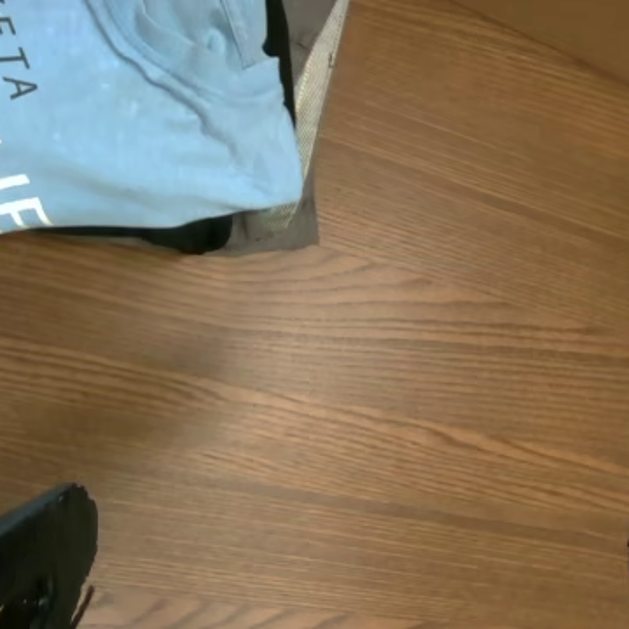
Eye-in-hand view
<question>distance from camera to the grey garment @ 282,228?</question>
<answer>0.398 metres</answer>
<question>left or right of the gripper, the fabric @ 72,112?</question>
<answer>left</answer>
<question>What is the lateral distance, with direction, from the gripper tips to the grey garment @ 282,228?</question>
<answer>left: 0.060 metres</answer>
